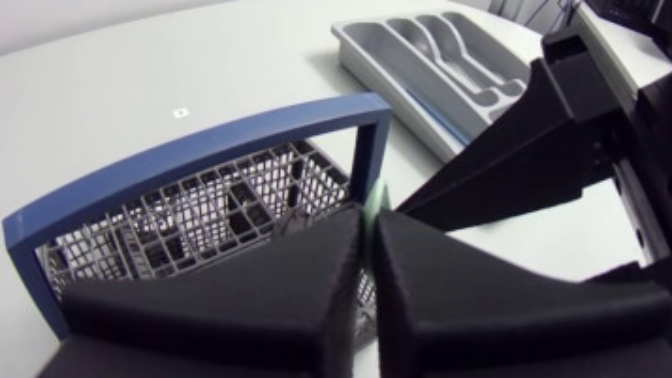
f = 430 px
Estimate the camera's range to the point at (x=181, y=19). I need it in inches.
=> 25.2
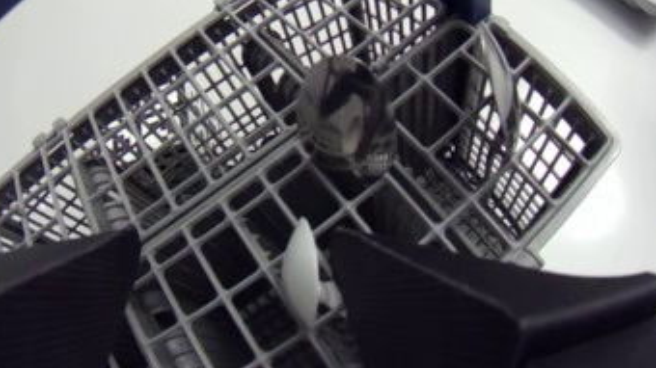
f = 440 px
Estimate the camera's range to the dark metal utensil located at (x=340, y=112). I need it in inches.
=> 4.4
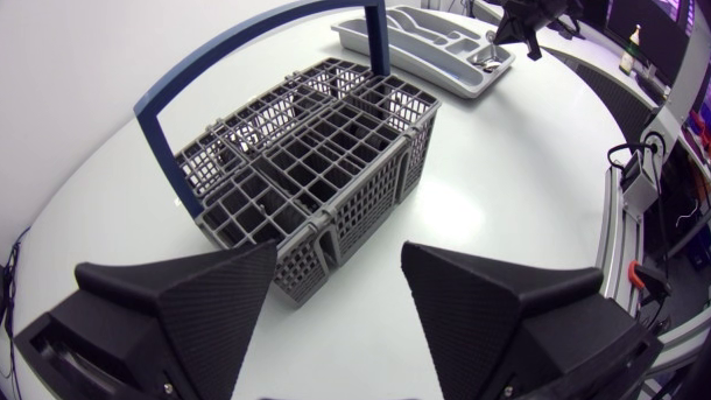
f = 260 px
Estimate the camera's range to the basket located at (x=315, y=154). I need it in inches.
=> 7.5
